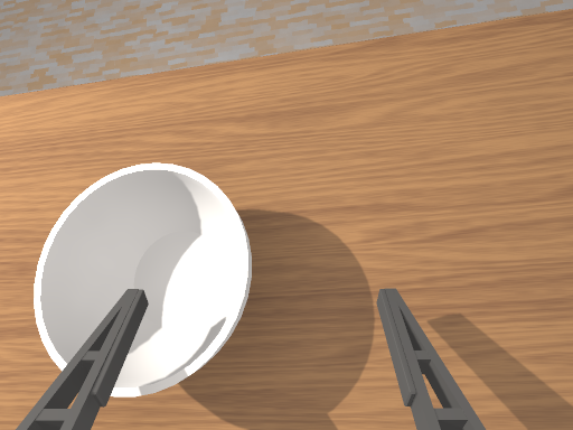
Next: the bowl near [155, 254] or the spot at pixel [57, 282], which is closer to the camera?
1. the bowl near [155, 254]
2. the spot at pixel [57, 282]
2.
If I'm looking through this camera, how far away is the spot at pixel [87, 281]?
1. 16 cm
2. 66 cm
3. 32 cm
1.
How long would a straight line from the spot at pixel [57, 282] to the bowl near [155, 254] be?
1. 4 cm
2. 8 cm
1.
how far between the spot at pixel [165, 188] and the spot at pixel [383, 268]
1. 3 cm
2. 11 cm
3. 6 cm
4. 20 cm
2.
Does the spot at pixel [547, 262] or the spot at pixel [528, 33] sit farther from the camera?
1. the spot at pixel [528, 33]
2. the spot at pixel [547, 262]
1.
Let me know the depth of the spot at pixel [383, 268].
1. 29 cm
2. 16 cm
2.
